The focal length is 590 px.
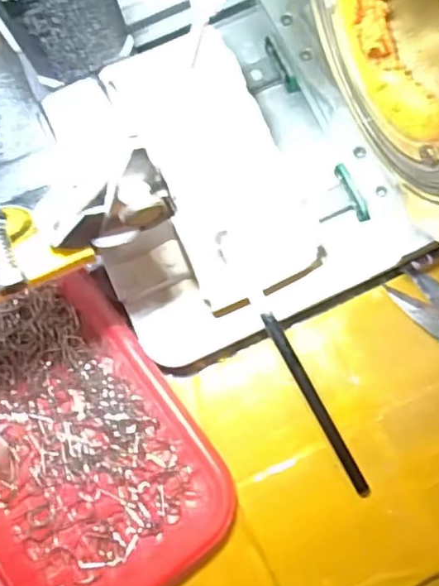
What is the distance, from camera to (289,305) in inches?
10.34

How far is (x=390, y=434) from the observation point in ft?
0.866

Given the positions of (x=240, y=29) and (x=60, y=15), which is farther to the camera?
(x=240, y=29)

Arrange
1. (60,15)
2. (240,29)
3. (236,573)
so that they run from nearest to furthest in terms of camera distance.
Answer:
(60,15) < (236,573) < (240,29)

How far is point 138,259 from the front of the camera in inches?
10.29

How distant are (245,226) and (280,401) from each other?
0.267 feet

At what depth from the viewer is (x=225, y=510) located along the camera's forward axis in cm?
26.3

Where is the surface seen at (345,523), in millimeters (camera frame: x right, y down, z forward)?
(56, 101, 258)

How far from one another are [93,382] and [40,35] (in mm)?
146

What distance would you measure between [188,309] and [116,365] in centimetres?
4.3

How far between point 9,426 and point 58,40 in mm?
167

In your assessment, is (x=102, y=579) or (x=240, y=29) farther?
(x=240, y=29)

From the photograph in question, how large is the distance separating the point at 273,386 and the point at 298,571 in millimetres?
80

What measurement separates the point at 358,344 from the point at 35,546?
16.9 cm

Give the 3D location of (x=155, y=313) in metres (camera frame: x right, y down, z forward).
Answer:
(-0.028, 0.009, 0.267)

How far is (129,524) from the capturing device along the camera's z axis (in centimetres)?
26.5

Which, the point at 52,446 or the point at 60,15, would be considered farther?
the point at 52,446

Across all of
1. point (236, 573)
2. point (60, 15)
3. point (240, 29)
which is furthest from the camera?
point (240, 29)

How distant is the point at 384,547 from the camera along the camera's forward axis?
0.256 metres

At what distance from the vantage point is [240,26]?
0.295 meters

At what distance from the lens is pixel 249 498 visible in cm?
26.3

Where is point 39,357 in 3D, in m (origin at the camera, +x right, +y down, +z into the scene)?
(-0.083, 0.030, 0.282)

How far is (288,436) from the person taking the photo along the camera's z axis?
0.265 m
